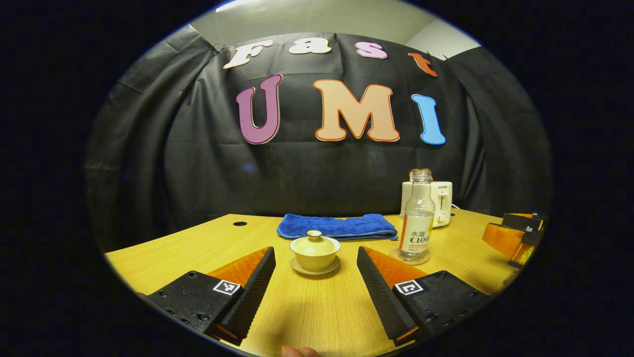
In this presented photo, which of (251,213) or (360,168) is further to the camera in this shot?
(251,213)

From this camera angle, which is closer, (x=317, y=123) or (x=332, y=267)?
(x=332, y=267)

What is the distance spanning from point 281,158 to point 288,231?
13.05 inches

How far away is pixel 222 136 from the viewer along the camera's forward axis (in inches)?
23.91

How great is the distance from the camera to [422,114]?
0.519 metres

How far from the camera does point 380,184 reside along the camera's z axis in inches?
22.86

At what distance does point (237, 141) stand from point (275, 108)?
258mm

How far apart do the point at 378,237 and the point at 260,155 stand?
0.542 meters

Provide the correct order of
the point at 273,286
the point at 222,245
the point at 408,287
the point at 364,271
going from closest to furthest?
1. the point at 408,287
2. the point at 364,271
3. the point at 273,286
4. the point at 222,245

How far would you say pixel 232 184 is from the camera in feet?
2.092

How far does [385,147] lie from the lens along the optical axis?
55.5 centimetres

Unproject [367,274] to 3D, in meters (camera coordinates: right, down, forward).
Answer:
(0.043, 0.090, 0.108)

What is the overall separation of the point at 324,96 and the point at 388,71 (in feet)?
1.274

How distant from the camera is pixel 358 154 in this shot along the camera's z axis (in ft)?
1.863

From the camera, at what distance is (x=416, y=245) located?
0.713 feet

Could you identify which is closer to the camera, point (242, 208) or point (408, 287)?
point (408, 287)

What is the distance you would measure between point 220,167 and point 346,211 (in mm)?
592

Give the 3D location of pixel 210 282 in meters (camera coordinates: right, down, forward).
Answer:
(-0.065, 0.071, 0.061)

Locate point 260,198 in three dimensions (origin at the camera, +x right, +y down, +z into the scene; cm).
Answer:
(-23.8, 8.4, 64.6)

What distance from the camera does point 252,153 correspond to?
622 millimetres

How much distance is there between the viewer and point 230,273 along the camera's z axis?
86 mm

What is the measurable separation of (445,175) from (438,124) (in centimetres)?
26.6

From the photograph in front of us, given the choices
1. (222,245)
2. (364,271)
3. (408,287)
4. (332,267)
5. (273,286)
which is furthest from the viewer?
(222,245)
